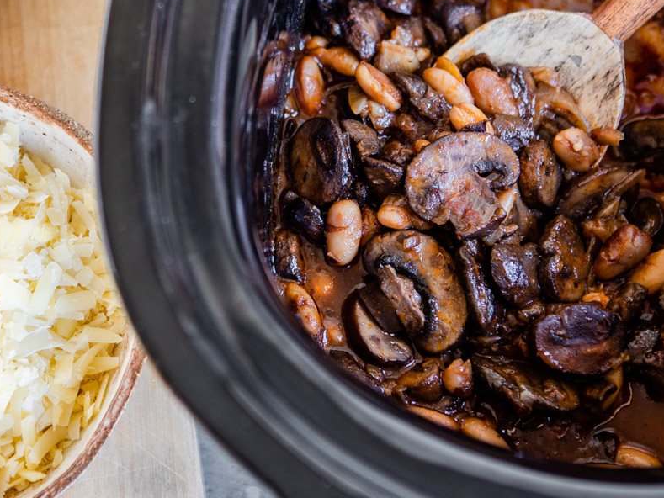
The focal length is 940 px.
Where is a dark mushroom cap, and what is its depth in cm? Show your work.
Location: (425, 282)
Edge pixels: (390, 231), (457, 340)
Apparent span = √((457 − 390)² + (340 − 231)²) = 128 px
Physical span ≈ 3.7 cm
Distance from the camera = focal length × physical span / apparent span = 940 × 3.7 / 128 = 27.2 cm
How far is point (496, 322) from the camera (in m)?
0.282
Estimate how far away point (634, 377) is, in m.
0.281
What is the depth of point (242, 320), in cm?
21.1
